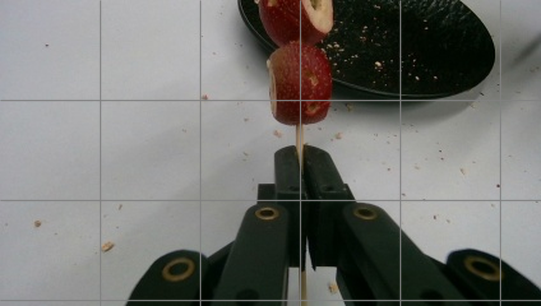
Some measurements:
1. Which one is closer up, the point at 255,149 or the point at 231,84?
point at 255,149
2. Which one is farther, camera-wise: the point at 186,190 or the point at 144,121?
point at 144,121
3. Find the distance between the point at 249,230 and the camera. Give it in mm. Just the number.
65
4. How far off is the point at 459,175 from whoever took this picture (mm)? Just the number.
168
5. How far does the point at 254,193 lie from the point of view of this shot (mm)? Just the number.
145
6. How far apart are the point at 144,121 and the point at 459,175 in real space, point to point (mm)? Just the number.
193
